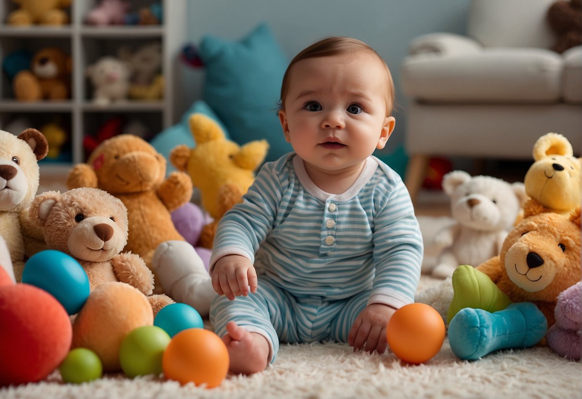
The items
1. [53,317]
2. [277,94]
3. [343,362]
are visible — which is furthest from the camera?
[277,94]

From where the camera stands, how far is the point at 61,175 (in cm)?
277

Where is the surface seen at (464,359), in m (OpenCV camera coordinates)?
(0.21, 0.19, 0.75)

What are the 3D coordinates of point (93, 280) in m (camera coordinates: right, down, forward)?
(-0.26, 0.11, 0.81)

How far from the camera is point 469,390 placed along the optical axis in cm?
64

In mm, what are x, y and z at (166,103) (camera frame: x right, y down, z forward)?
(-574, -443, 2863)

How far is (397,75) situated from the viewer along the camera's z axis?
2875mm

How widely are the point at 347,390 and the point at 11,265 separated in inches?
17.1

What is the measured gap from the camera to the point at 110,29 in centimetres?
281

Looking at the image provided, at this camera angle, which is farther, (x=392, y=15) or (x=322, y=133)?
(x=392, y=15)

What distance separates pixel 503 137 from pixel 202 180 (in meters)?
1.16

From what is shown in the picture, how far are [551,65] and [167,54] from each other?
165 centimetres

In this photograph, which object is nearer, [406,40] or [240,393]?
[240,393]

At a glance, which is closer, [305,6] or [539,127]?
[539,127]

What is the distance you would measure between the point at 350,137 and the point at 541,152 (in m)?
0.33

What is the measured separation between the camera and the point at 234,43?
2.72 metres

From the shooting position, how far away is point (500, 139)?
6.85 ft

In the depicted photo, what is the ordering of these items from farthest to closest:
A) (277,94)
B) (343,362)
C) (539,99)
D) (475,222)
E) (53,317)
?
1. (277,94)
2. (539,99)
3. (475,222)
4. (343,362)
5. (53,317)

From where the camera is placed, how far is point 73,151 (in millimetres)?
2973

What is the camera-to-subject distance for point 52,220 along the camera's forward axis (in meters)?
0.83

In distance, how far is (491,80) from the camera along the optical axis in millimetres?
2006

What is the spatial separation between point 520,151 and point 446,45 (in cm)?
46

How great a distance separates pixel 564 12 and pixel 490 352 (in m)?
2.04
